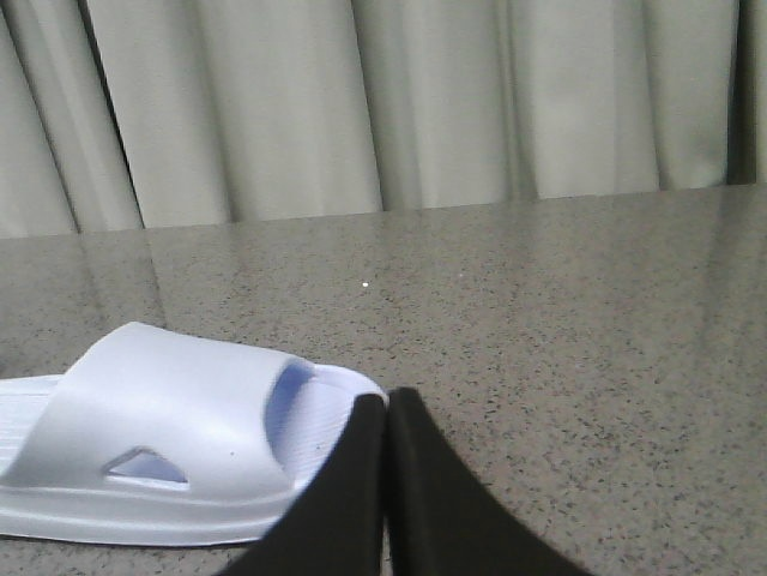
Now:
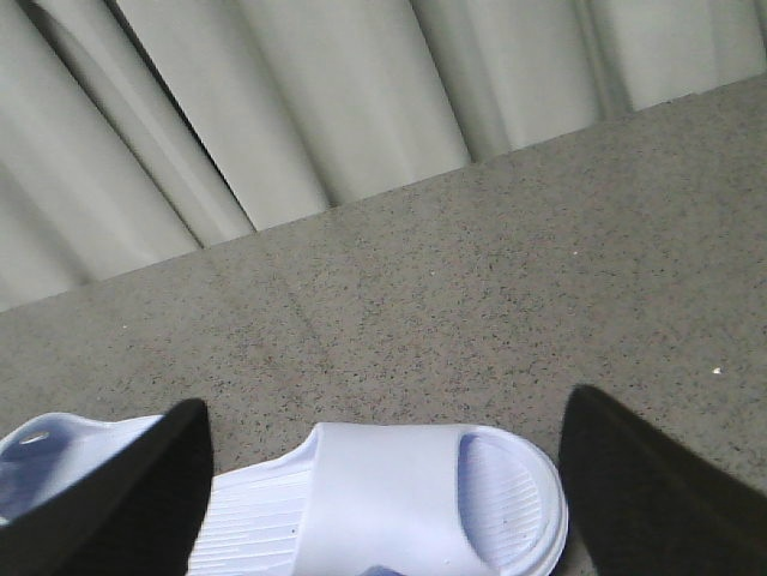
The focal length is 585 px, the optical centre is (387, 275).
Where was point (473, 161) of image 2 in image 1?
[384, 210]
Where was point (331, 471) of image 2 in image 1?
[125, 347]
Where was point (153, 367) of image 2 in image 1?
out of view
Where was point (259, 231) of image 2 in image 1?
[147, 228]
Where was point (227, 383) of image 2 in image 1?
[46, 330]
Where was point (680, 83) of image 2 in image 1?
[581, 183]
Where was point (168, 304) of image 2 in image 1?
[15, 266]
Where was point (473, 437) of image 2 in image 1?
[309, 376]
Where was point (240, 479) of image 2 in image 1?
[13, 388]
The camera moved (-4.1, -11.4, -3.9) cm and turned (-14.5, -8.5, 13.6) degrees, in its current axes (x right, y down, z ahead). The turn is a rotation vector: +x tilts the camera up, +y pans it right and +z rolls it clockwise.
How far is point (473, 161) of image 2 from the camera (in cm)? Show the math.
In image 1: (384, 210)
Lens distortion: small
With the camera's turn undone = (384, 210) rotated by (14.5, 8.5, -13.6) degrees = (439, 44)
Parallax in y = 44 − 161 = -117 px
Pixels from centre = 44 − 275 = -231 px
Depth = (focal length × move down − pixels from centre × move ahead) ÷ parallax = (585 × (-11.4) − (-231) × (-3.9)) ÷ (-117) = (-6669 − 900.9) ÷ (-117) = -7569.9 ÷ (-117) = 64.7 cm
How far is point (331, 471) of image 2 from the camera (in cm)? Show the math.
In image 1: (125, 347)
Lens distortion: small
With the camera's turn undone = (125, 347) rotated by (14.5, 8.5, -13.6) degrees = (231, 246)
Parallax in y = 246 − 471 = -225 px
Pixels from centre = 246 − 275 = -29 px
Depth = (focal length × move down − pixels from centre × move ahead) ÷ parallax = (585 × (-11.4) − (-29) × (-3.9)) ÷ (-225) = (-6669 − 113.1) ÷ (-225) = -6782.1 ÷ (-225) = 30.1 cm
